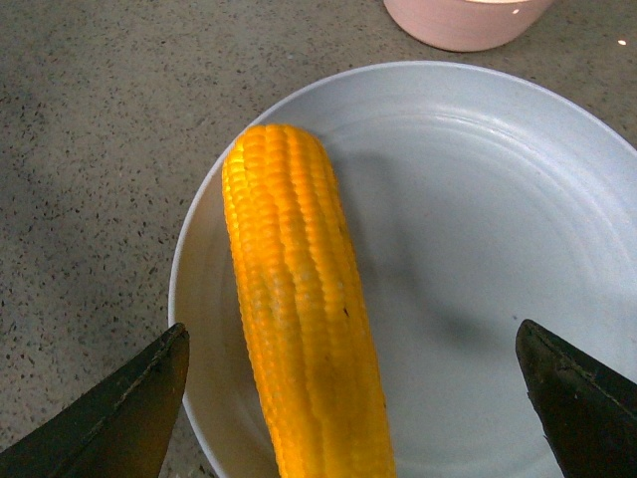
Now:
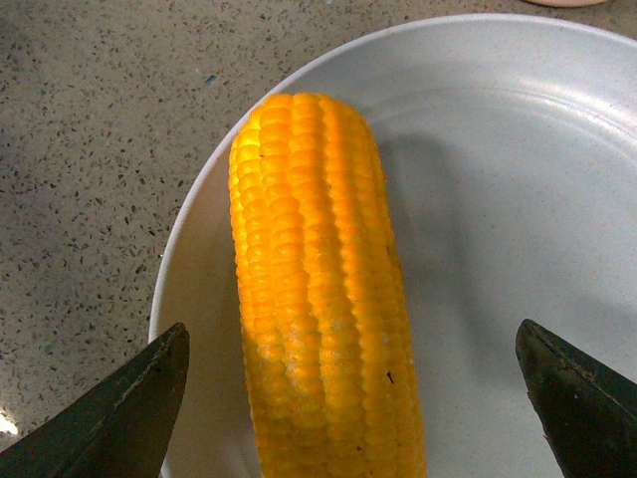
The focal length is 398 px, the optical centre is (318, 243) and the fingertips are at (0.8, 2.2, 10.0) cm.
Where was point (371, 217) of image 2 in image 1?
[327, 207]
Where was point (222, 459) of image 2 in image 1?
[231, 408]
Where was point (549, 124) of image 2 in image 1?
[463, 138]
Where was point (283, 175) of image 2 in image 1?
[261, 180]
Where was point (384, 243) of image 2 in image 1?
[337, 223]
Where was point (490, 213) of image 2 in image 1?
[423, 206]
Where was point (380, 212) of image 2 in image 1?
[333, 203]
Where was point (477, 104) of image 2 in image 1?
[407, 126]
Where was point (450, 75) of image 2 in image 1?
[384, 106]
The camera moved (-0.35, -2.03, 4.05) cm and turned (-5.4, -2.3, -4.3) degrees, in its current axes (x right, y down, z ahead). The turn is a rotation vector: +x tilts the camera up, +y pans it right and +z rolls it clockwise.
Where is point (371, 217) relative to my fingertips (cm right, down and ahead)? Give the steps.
Match in image 1: (327, 207)
Lens distortion: small
With the camera's turn undone = (327, 207) rotated by (5.4, 2.3, 4.3) degrees = (347, 170)
Parallax in y = 170 − 217 = -47 px
Pixels from centre = 170 − 243 = -73 px
Depth = (focal length × move down − pixels from centre × move ahead) ÷ parallax = (398 × (-2.03) − (-73) × 4.05) ÷ (-47) = (-807.94 − (-295.65)) ÷ (-47) = -512.29 ÷ (-47) = 10.9 cm
Right of the camera = (x − centre x) × depth ÷ focal length = (371 − 318) × 10.9 ÷ 398 = 1.5 cm
Down from the camera = (y − centre y) × depth ÷ focal length = (217 − 243) × 10.9 ÷ 398 = -0.7 cm
Offset = (right, down, depth) − fingertips = (1.5, -0.7, 10.9) − (0.8, 2.2, 10.0) = (0.7, -2.9, 0.9) cm
Between the fingers? no
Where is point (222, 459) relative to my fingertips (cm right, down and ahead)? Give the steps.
Match in image 1: (231, 408)
Lens distortion: small
With the camera's turn undone = (231, 408) rotated by (5.4, 2.3, 4.3) degrees = (240, 358)
Parallax in y = 358 − 459 = -101 px
Pixels from centre = 358 − 243 = 115 px
Depth = (focal length × move down − pixels from centre × move ahead) ÷ parallax = (398 × (-2.03) − 115 × 4.05) ÷ (-101) = (-807.94 − 465.75) ÷ (-101) = -1273.69 ÷ (-101) = 12.6 cm
Right of the camera = (x − centre x) × depth ÷ focal length = (222 − 318) × 12.6 ÷ 398 = -3.0 cm
Down from the camera = (y − centre y) × depth ÷ focal length = (459 − 243) × 12.6 ÷ 398 = 6.8 cm
Offset = (right, down, depth) − fingertips = (-3.0, 6.8, 12.6) − (0.8, 2.2, 10.0) = (-3.8, 4.6, 2.6) cm
Between the fingers? no
